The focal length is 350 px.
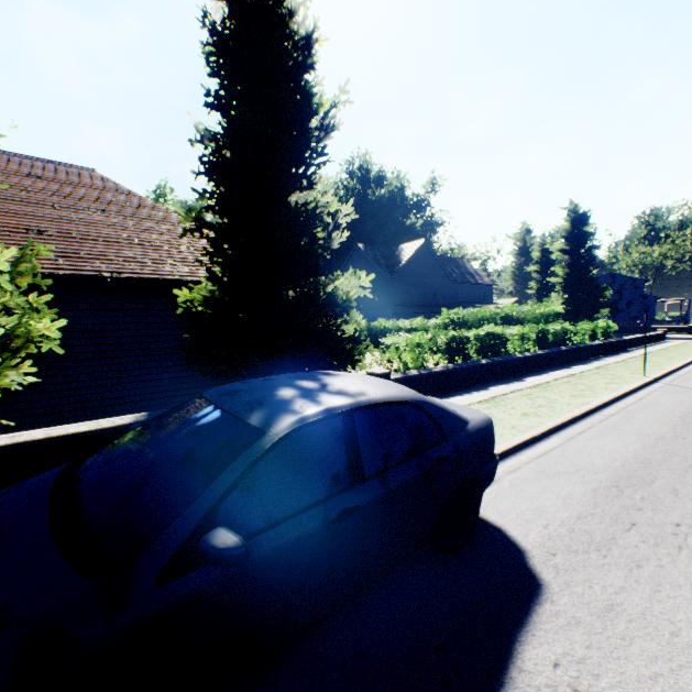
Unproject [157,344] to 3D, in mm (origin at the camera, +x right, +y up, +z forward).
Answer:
(-4945, 27, 9246)

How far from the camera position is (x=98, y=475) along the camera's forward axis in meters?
2.39

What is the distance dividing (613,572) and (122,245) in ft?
37.8

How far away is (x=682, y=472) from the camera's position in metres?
4.87

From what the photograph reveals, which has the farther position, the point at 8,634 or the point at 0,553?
the point at 0,553

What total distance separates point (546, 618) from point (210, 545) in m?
2.52

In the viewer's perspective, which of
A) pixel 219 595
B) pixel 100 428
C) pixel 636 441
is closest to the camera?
pixel 219 595

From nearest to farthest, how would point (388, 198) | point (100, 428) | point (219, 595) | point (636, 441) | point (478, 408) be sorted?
point (219, 595), point (100, 428), point (636, 441), point (478, 408), point (388, 198)

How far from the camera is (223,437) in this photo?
2316 mm

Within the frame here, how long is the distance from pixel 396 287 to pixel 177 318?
30.2 m

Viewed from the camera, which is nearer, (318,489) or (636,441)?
(318,489)

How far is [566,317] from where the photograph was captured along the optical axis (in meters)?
43.3

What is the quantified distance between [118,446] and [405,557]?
2462mm

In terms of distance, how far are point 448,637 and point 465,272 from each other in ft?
164

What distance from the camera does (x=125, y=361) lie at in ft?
28.9

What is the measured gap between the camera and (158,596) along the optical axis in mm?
1627

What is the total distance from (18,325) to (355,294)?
563cm

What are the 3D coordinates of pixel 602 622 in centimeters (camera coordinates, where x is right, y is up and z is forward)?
(184, -199, 253)

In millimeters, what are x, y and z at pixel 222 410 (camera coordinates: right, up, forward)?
(-923, -487, 2635)

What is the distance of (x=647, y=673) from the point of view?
2154 millimetres

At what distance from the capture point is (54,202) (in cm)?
985

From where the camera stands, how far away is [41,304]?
6656 millimetres

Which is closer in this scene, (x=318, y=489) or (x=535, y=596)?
(x=318, y=489)
